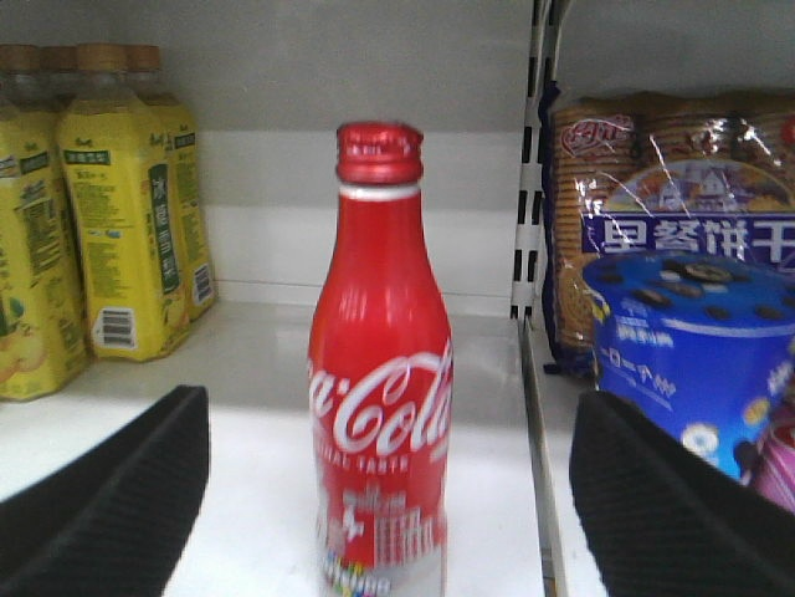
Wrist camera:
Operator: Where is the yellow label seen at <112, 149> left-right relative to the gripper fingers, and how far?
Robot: From here, 17.8 centimetres to the left.
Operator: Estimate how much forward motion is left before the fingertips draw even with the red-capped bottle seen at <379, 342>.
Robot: 7.5 centimetres in the pointing direction.
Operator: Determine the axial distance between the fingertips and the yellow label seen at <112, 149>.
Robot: 29.8 centimetres more.
